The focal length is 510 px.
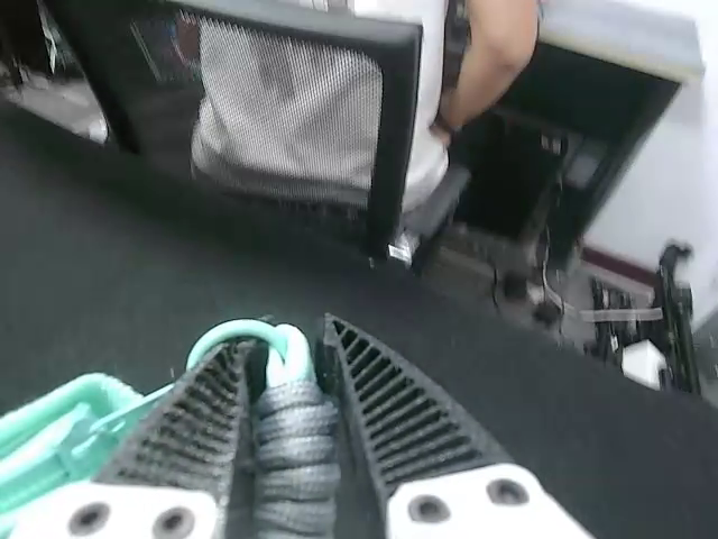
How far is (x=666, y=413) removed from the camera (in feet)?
1.10

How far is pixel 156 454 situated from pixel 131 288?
30.1 centimetres

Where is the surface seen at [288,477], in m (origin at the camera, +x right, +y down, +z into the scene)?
(-0.012, 0.041, 0.098)

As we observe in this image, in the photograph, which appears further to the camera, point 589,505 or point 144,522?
point 589,505

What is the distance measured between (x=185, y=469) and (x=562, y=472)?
0.28m

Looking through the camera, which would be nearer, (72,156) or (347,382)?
(347,382)

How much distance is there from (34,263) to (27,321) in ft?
0.18

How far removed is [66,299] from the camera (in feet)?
1.14

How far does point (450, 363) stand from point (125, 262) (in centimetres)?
24.5

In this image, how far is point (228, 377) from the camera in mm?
104

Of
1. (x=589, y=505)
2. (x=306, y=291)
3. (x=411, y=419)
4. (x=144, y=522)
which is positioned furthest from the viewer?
(x=306, y=291)

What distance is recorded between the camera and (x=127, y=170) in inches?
17.81

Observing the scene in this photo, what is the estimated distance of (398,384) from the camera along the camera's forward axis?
103 millimetres

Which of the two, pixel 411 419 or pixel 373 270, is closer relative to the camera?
pixel 411 419

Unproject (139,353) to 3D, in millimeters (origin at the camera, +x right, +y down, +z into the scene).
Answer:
(-135, 58, 324)

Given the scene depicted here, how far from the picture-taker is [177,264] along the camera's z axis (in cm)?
38.0

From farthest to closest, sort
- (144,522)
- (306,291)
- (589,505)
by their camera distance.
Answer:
(306,291) > (589,505) > (144,522)

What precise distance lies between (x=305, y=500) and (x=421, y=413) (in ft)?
0.09

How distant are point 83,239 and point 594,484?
0.38m

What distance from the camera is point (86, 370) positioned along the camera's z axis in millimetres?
312

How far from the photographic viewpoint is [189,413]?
0.306ft

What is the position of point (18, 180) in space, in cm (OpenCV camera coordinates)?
(-27.9, -6.8, 42.7)

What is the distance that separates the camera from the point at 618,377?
0.35 m
